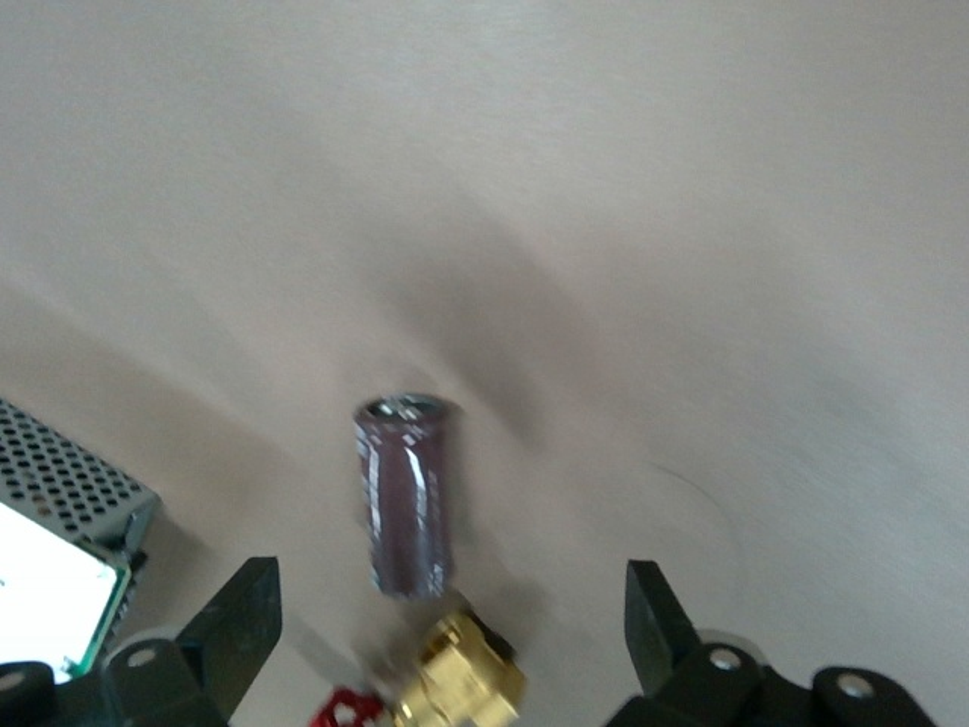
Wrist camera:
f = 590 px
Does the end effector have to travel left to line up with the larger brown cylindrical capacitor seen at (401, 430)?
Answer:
yes
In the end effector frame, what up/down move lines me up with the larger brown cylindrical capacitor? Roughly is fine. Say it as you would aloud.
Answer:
four centimetres up
